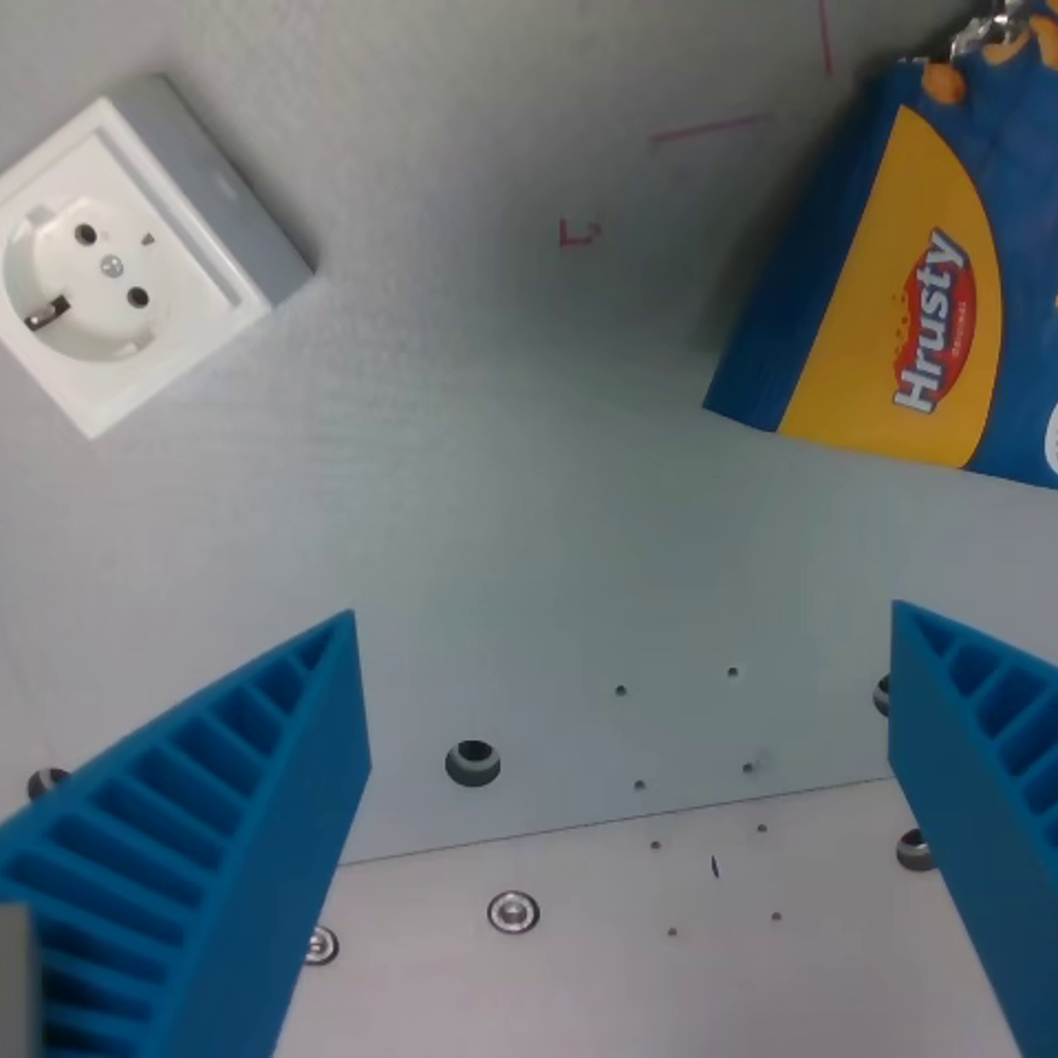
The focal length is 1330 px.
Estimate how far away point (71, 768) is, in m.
0.436
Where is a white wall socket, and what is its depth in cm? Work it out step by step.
Position in the image: (117, 254)
Edge pixels: (2, 343), (232, 168)
Span in the image = sqrt((232 - 2)^2 + (343 - 168)^2) = 289 px
Real span ≈ 7.3 cm
Depth = focal length * real span / span in the image = 1330 * 7.3 / 289 = 33.6 cm
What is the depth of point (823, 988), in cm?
48.0
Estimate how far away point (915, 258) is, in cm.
34.4
